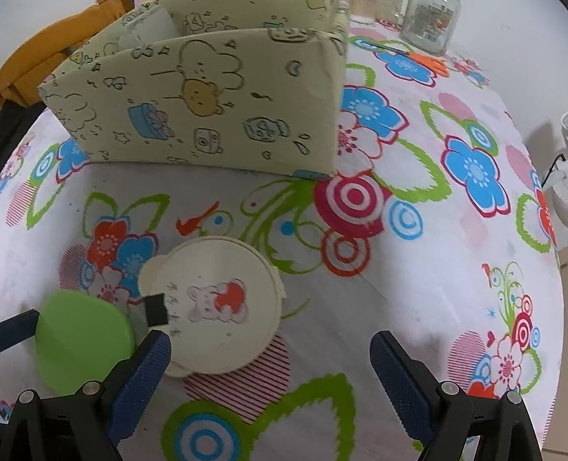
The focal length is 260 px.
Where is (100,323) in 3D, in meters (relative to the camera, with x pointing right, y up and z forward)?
(-0.107, -0.051, 0.116)

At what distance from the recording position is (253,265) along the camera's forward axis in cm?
13.4

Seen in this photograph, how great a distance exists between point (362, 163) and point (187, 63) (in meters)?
0.131

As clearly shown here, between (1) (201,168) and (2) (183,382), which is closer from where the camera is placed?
(2) (183,382)

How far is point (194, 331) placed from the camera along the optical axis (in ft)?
0.388

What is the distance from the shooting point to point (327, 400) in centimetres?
11.2

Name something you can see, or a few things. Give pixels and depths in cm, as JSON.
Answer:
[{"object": "cream round case", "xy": [212, 301], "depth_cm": 12.5}]

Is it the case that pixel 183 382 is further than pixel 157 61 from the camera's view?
Yes

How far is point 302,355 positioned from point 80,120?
210 millimetres

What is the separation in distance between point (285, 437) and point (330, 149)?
0.153 meters

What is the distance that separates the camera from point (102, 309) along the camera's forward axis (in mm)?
120

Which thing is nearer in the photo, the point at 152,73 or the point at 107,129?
the point at 152,73

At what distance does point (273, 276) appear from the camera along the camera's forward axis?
0.132 metres

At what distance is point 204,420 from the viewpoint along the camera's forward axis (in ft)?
0.345

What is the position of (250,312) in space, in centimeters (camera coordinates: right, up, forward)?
(-1.7, -4.0, 12.3)

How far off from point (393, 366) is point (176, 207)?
0.501 ft

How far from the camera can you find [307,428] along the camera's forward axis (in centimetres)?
10.5

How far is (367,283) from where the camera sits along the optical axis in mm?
139
